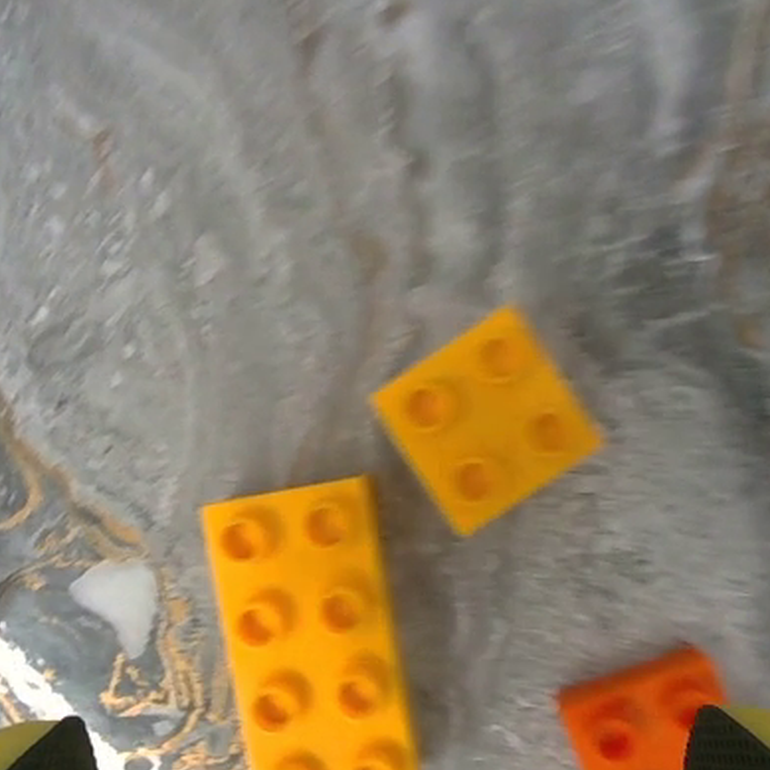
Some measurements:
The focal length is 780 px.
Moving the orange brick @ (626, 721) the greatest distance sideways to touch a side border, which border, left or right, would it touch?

left

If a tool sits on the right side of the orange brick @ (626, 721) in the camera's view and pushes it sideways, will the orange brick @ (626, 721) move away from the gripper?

no

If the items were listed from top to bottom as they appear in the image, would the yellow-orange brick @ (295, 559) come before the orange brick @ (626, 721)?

yes

